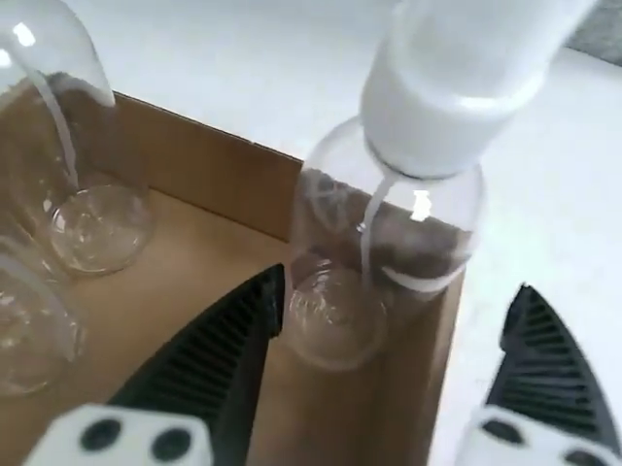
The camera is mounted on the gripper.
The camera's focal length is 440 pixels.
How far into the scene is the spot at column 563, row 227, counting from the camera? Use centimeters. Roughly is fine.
roughly 22 cm
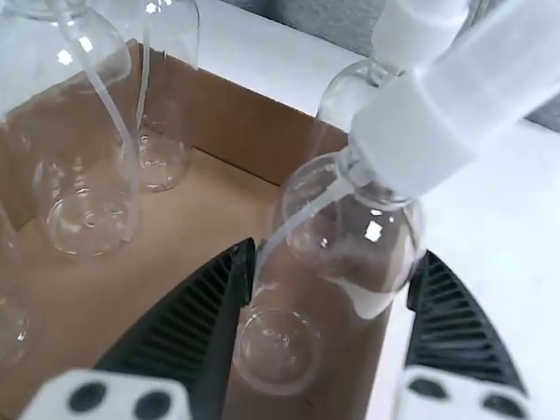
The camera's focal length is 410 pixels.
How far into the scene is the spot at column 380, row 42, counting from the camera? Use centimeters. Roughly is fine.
roughly 13 cm
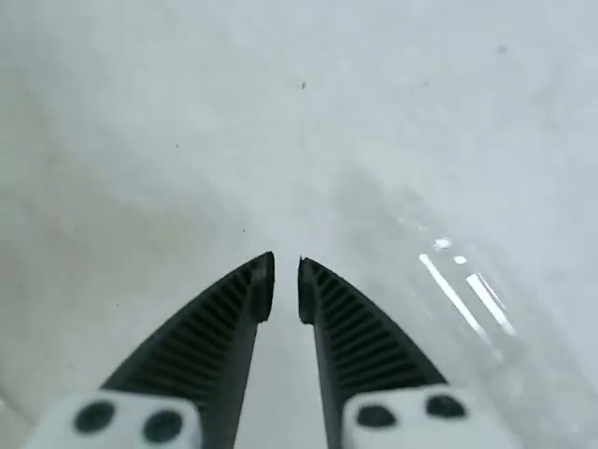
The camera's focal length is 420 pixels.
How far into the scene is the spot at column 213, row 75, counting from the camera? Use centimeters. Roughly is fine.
roughly 18 cm
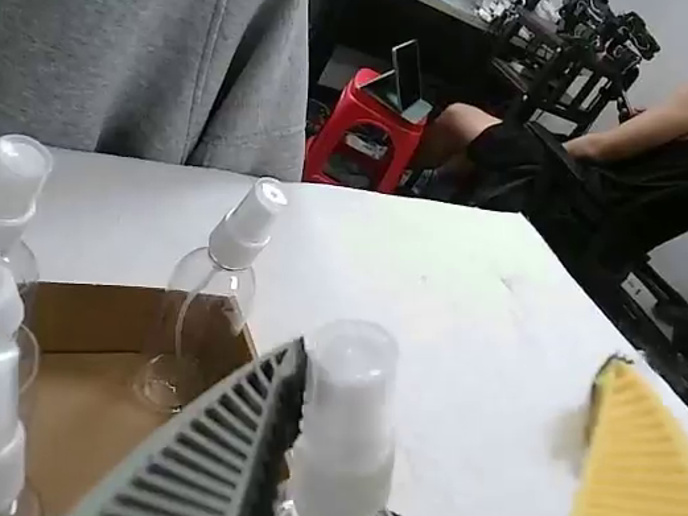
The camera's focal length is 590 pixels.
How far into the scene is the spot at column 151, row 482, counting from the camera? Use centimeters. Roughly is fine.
roughly 9 cm
